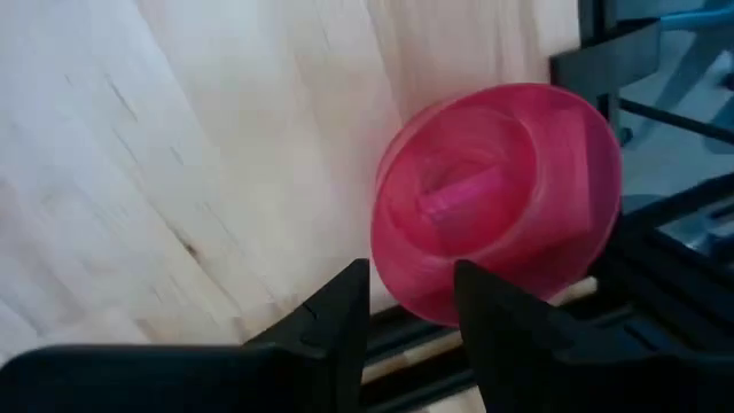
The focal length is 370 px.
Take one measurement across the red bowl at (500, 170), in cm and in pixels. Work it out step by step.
Physical size ≈ 12.4 cm
Opposite edges: (372, 236), (619, 163)
Size in the image = √((619 - 372)² + (236 - 163)²) = 258 px
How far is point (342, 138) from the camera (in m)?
0.185
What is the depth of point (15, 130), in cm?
15.9
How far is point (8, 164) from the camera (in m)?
0.165
